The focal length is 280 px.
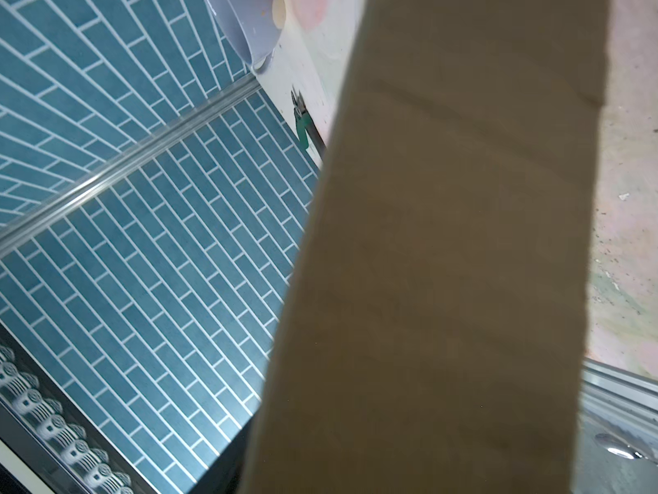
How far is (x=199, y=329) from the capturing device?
0.794 metres

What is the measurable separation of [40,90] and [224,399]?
71.0 centimetres

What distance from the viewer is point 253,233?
0.827m

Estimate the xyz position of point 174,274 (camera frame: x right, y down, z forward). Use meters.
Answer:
(-0.408, 0.073, 0.798)

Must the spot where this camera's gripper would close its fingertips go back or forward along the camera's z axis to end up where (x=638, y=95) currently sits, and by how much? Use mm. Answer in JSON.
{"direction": "forward", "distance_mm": 45}

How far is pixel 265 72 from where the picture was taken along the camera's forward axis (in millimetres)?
684

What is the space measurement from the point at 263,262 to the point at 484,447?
2.588 feet

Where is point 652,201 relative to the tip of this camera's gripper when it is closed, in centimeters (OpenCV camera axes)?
(19.5, -8.2, 6.3)

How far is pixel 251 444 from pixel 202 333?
2.676 ft

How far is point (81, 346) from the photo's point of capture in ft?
2.514

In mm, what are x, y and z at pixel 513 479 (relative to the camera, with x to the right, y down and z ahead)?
(42, 49, 56)

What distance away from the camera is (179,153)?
82.1cm

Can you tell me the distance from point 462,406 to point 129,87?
789 millimetres

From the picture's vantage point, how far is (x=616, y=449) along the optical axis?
0.308 meters

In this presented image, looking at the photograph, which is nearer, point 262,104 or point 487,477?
point 487,477

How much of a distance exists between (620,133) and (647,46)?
0.044 m

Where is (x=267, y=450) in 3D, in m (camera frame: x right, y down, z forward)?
(-0.013, 0.043, 0.063)

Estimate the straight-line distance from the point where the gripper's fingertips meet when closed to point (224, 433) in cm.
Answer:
86.3

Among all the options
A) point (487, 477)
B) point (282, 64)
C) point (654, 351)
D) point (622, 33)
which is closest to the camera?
point (487, 477)

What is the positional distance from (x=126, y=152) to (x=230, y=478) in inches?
35.71

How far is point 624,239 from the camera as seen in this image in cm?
18.0

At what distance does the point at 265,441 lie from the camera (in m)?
0.063

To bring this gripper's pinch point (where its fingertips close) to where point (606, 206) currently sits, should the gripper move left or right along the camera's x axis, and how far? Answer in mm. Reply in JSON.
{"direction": "right", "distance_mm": 191}

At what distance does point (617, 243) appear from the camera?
0.186 m

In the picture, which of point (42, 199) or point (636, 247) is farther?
point (42, 199)

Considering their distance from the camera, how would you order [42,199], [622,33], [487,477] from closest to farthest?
[487,477] < [622,33] < [42,199]
